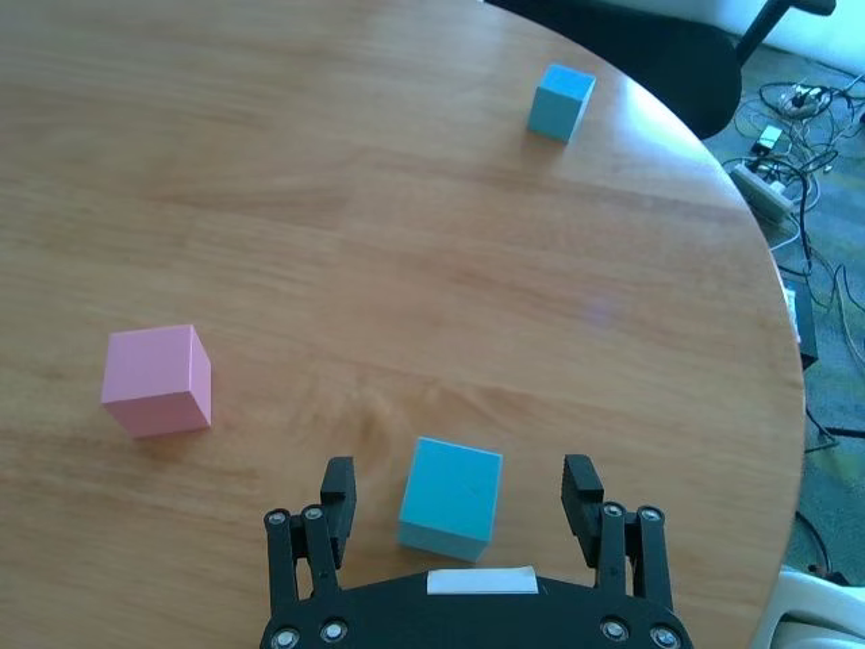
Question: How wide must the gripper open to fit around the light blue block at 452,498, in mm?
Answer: 30

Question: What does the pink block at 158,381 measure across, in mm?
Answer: 41

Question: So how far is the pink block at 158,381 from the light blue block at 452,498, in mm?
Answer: 112

